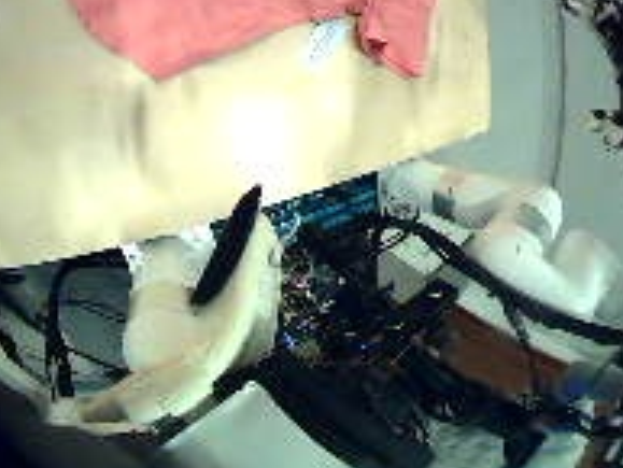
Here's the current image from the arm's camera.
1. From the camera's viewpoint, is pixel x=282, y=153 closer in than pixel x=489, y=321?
yes
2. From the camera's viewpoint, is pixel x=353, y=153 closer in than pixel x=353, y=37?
no
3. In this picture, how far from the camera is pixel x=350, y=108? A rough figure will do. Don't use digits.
three hundred twenty-nine millimetres
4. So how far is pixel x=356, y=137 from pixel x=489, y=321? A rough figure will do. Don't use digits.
one thousand five hundred ninety-six millimetres
